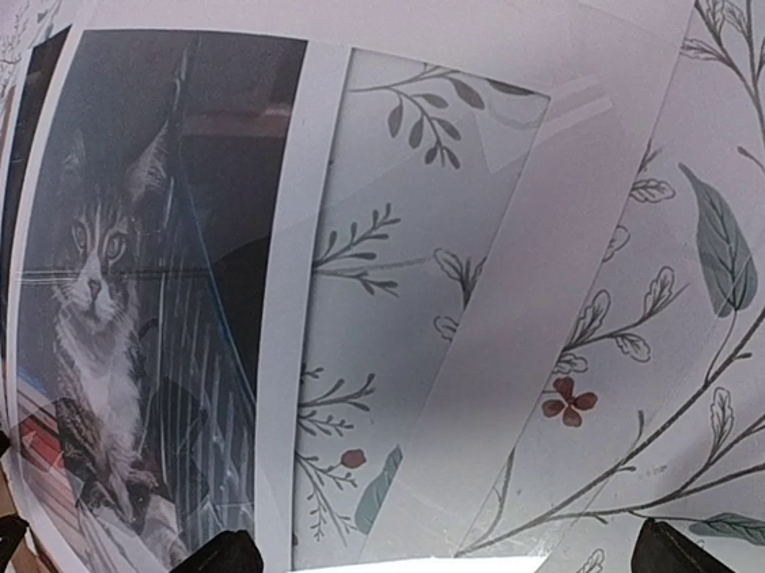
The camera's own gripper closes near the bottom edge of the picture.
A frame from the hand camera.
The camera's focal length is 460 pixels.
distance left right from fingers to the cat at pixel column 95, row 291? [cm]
15.1 cm to the left
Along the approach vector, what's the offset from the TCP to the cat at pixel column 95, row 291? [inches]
3.7 in
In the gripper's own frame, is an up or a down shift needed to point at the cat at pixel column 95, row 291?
up
